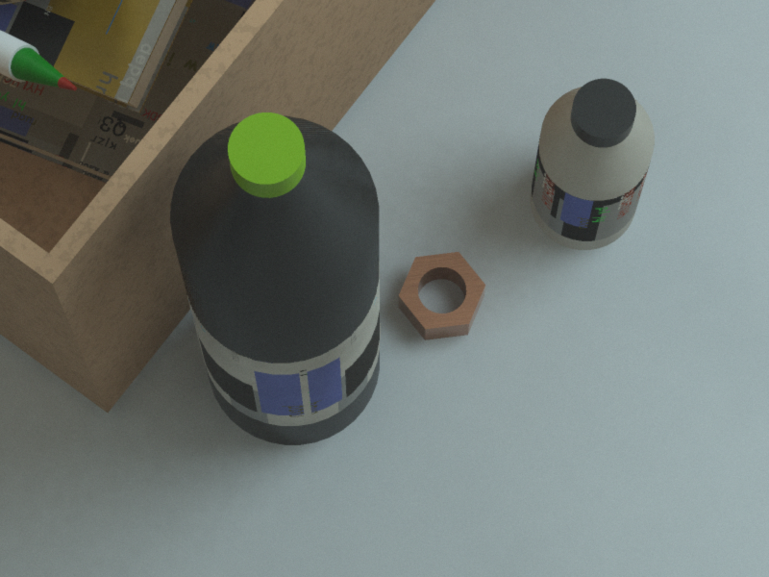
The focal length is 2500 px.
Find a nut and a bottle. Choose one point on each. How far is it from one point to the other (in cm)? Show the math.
Nut: pixel (451, 272), depth ≈ 127.1 cm
Bottle: pixel (591, 164), depth ≈ 119.2 cm
Difference in the image plane ≈ 8.2 cm
Depth difference = 127.1 − 119.2 = 7.9 cm
Distance = √(difference in the image plane² + depth difference²) = √(8.2² + 7.9²) = 11.4 cm
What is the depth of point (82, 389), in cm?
125.1
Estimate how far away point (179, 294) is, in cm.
124.1
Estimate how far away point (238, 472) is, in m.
1.255
